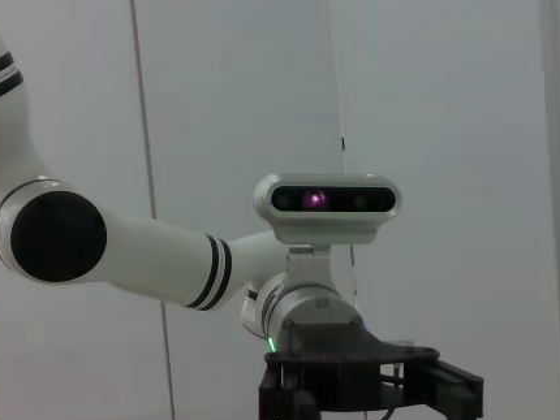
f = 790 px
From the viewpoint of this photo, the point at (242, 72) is 149.1 cm away.
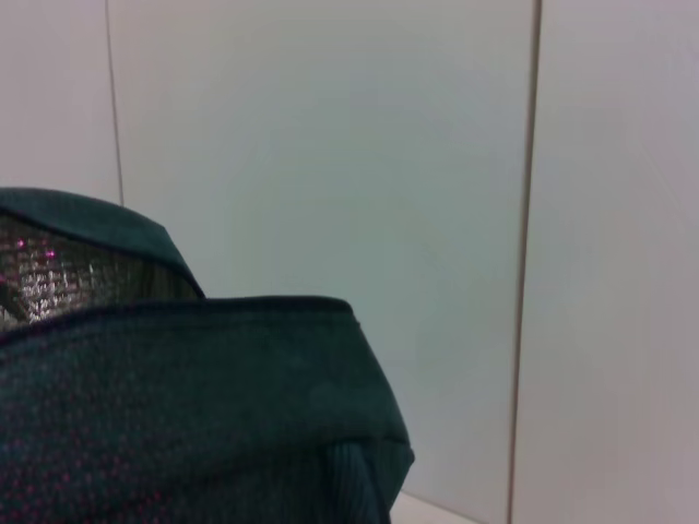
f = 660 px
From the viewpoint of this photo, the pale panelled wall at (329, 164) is 42.9 cm away.
